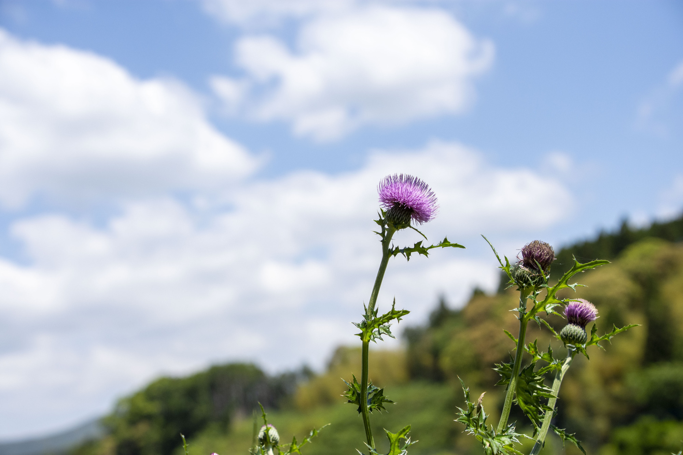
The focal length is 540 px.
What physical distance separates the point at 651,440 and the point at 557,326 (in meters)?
8.00

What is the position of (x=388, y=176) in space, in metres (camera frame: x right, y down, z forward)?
(0.25, -0.26, 2.82)

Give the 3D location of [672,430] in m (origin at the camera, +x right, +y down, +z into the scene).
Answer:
(17.86, 10.93, 29.05)

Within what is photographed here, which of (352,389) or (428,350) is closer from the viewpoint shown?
(352,389)

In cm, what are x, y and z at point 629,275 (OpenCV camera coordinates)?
(2545, 422, 4762)

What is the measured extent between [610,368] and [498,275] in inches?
651

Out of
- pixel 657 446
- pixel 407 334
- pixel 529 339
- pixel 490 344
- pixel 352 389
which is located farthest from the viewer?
pixel 407 334

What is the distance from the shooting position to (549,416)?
2.08 metres

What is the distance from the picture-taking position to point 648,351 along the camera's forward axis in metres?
40.2

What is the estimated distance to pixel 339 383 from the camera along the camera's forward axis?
222ft

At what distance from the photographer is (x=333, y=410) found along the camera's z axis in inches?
2712

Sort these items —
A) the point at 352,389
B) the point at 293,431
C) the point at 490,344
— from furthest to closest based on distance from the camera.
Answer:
the point at 293,431 > the point at 490,344 > the point at 352,389

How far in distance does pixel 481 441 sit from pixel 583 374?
4462 centimetres

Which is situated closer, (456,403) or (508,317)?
(508,317)

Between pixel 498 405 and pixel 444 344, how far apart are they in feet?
60.0

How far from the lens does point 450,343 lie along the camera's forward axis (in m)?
58.8

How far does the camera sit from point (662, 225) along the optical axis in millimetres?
60094

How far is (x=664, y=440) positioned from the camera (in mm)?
28672

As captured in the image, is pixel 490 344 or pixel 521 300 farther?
pixel 490 344

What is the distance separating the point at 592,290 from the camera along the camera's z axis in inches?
1747

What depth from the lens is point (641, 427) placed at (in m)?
31.4

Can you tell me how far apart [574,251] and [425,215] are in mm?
62263

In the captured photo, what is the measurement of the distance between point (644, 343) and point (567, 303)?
147 feet
